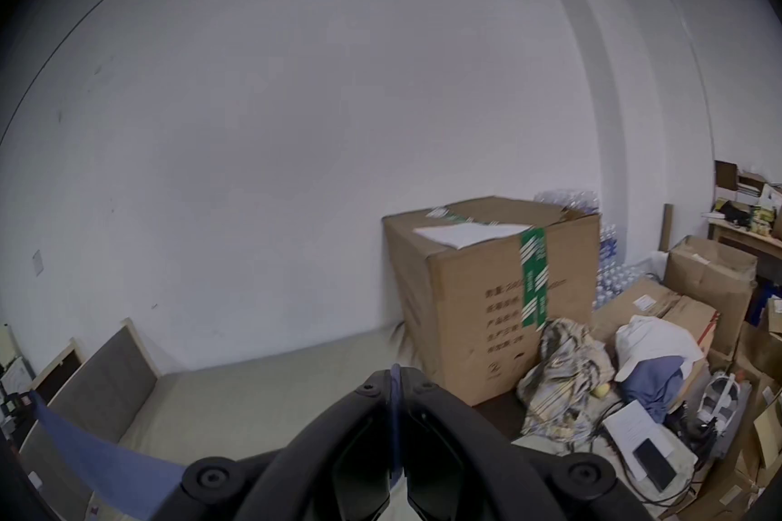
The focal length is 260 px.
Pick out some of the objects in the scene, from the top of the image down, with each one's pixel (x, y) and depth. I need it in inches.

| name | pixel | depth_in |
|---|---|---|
| white paper sheet | [459, 236] | 23.2 |
| large cardboard box | [472, 331] | 22.7 |
| plaid cloth | [554, 393] | 19.9 |

